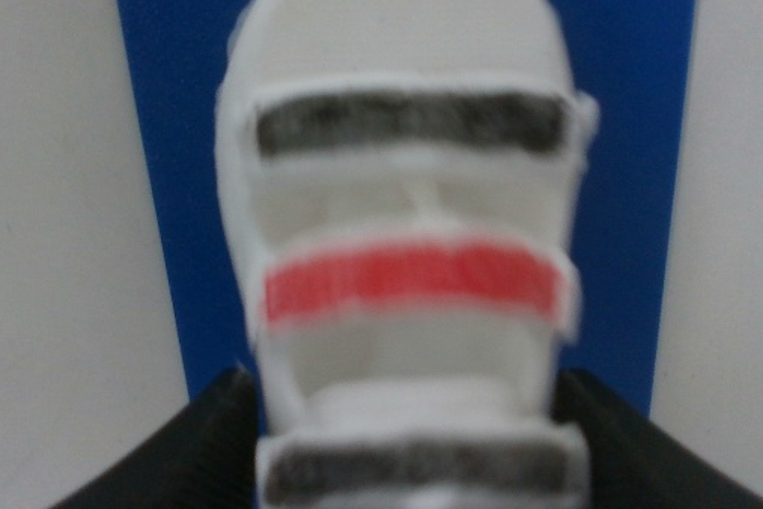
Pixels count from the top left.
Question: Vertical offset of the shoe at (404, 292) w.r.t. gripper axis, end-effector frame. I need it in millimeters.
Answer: up by 36 mm

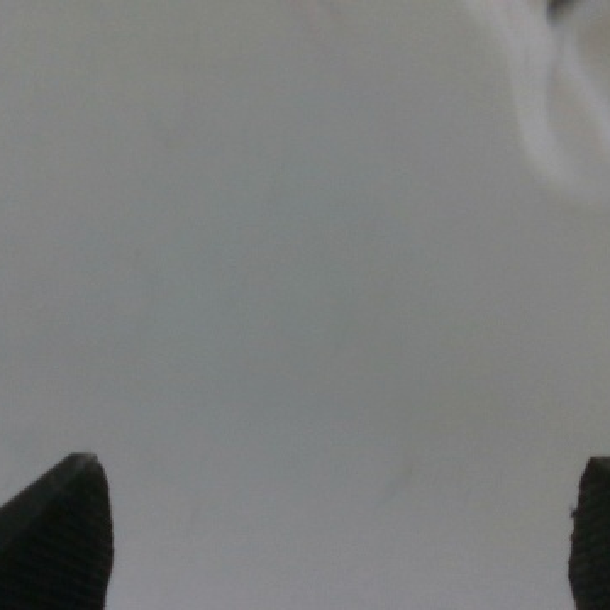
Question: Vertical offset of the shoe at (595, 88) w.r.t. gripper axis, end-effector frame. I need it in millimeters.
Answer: up by 50 mm

